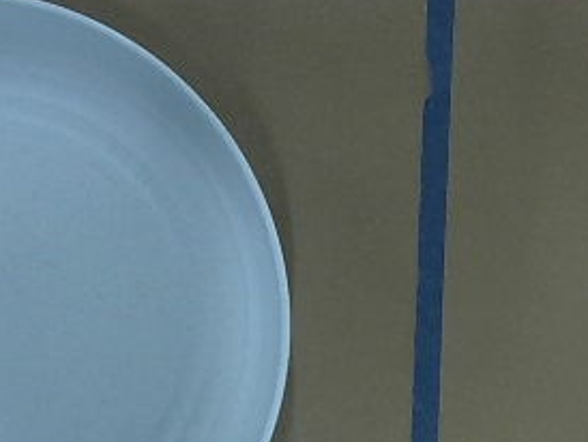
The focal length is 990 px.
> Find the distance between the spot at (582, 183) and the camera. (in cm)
35.9
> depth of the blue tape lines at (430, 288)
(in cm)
36.1
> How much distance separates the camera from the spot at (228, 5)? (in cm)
36.8
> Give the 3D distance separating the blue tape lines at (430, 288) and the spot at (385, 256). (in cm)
2.0
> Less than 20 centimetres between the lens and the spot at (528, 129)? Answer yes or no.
No
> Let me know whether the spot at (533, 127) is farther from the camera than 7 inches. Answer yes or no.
Yes
